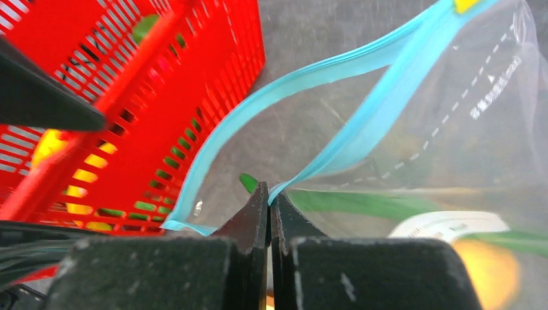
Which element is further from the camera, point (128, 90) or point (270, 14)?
point (270, 14)

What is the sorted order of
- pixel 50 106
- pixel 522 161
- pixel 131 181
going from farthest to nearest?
1. pixel 522 161
2. pixel 131 181
3. pixel 50 106

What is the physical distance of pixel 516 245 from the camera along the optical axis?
0.323 metres

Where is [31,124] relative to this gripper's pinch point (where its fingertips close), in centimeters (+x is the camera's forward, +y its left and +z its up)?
(1.1, 13.9, 3.5)

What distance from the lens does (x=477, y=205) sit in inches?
13.59

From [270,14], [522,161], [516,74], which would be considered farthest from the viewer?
[270,14]

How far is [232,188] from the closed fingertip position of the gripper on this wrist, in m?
0.285

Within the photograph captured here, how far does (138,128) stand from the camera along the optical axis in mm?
274

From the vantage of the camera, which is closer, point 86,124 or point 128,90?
point 86,124

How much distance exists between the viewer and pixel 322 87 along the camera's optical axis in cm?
46.1

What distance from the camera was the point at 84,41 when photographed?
46.2cm

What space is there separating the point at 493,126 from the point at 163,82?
430 millimetres

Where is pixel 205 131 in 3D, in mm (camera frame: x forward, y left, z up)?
(401, 96, 35)

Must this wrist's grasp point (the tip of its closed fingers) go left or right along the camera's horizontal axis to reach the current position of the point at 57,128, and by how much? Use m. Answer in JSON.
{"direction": "left", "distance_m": 0.131}

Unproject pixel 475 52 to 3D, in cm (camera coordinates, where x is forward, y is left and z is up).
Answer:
(42.7, -31.3, 16.0)

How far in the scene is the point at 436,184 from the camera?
1.214ft

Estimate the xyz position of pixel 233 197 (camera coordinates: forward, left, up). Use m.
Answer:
(0.420, 0.059, -0.062)

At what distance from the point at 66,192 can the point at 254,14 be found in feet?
1.040

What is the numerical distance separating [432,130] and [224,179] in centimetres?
31.3

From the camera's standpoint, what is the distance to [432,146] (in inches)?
15.31

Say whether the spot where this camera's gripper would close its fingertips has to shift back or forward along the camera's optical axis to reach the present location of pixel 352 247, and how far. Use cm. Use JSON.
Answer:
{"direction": "back", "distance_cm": 11.6}

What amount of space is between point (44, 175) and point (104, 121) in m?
0.066

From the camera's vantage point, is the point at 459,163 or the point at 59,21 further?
the point at 59,21

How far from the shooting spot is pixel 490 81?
40.6 centimetres

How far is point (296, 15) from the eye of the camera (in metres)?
0.534

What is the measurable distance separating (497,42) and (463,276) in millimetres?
542

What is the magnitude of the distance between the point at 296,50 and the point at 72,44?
0.373 metres
